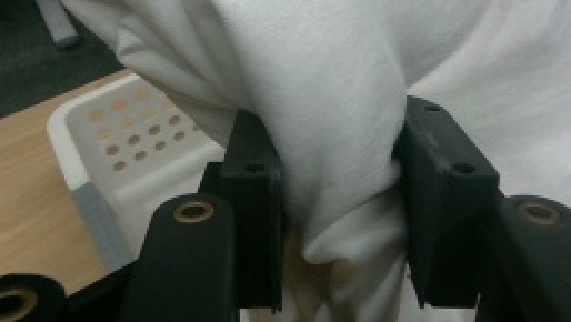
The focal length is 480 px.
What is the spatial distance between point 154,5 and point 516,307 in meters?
0.079

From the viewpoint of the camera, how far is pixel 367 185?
87 millimetres

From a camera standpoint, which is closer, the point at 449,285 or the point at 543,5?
the point at 449,285

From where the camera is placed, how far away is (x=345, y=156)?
84mm

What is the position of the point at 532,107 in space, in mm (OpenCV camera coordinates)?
(54, -12, 104)

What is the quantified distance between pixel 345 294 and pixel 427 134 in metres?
0.034

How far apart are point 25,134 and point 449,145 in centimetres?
37.5

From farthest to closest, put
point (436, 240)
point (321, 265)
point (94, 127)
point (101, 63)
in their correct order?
point (101, 63), point (94, 127), point (321, 265), point (436, 240)

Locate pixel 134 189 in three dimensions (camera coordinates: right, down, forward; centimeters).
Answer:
(-10.3, 1.9, 33.3)

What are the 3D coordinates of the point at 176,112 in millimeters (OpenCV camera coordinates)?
(-73, -33, 322)

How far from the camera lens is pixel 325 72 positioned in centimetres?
8.0

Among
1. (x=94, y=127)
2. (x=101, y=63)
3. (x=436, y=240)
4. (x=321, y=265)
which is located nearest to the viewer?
(x=436, y=240)

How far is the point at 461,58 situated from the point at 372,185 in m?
0.034

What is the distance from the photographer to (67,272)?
30.3 centimetres

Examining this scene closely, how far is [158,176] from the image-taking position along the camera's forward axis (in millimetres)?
339

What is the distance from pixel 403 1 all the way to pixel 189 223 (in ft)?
0.184

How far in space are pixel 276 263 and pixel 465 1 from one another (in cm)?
6.3

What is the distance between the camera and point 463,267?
78 mm

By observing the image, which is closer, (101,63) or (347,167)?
(347,167)

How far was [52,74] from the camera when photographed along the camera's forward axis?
4.441 feet

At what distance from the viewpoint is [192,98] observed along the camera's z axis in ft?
0.365

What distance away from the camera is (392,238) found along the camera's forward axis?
8.9 centimetres
